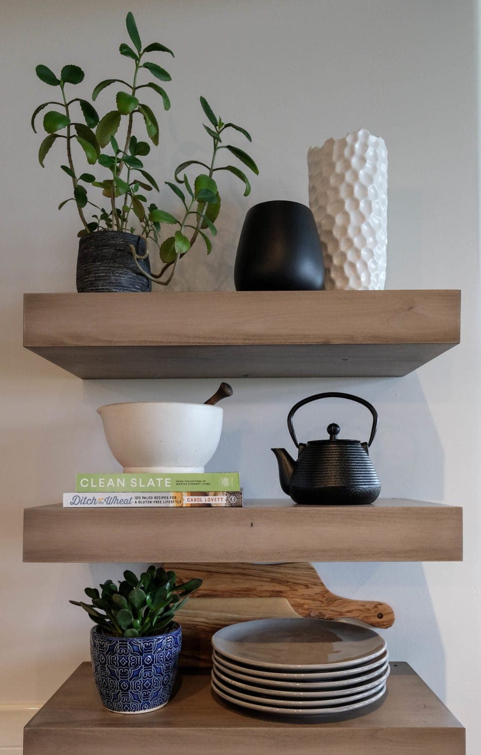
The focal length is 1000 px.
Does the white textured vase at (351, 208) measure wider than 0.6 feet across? No
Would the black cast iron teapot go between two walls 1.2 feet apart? Yes
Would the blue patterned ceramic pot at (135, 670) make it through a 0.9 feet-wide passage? Yes
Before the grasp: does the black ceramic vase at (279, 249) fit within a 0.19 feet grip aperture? No
